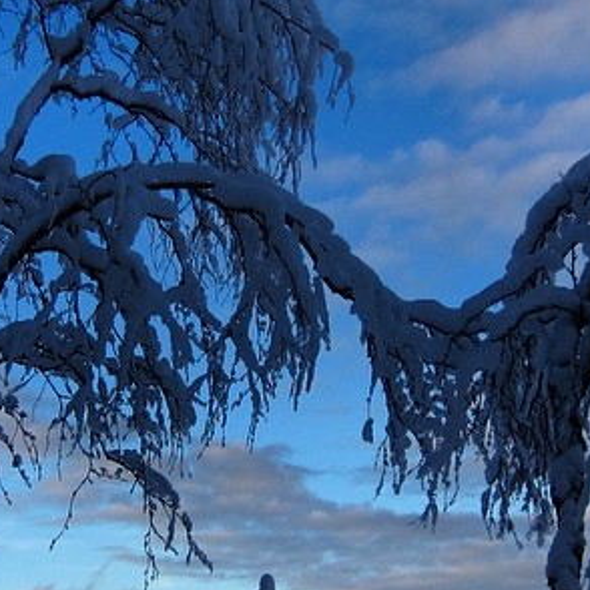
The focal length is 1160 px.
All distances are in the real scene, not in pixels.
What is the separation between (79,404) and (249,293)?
2.87 feet

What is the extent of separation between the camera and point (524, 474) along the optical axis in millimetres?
5886

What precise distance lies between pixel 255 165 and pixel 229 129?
237 mm

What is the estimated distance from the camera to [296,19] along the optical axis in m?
5.50

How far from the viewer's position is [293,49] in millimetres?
5607

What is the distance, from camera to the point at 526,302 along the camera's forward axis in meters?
5.11

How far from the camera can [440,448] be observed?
16.2 feet

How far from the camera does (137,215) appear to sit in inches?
185

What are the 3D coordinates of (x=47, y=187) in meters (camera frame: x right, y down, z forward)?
(-1.12, -0.48, 5.21)

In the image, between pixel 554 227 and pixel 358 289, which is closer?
pixel 358 289

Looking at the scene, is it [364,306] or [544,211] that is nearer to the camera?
[364,306]

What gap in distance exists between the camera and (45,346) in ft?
16.9

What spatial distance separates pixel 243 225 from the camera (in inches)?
198

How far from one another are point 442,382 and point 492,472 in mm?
1125

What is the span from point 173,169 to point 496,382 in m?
1.78

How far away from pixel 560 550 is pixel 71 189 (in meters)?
2.62

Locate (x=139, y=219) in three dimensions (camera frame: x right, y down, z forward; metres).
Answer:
(-0.63, -0.31, 4.70)

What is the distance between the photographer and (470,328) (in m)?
5.24

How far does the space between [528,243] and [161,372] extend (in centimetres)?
228

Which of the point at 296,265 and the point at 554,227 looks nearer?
the point at 296,265

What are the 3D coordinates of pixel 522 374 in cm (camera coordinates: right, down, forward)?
(108, 38, 552)
